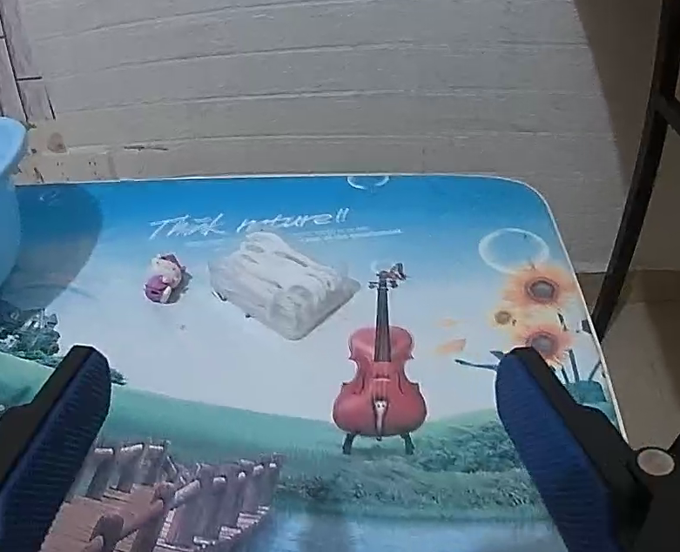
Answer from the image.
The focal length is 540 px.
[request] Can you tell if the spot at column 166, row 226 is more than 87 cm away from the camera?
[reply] nope
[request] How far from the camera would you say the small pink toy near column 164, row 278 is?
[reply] 0.329 m
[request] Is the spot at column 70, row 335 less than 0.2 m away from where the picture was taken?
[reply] nope
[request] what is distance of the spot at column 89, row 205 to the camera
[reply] 0.441 m
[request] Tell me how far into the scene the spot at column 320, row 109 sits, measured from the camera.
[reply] 0.846 m
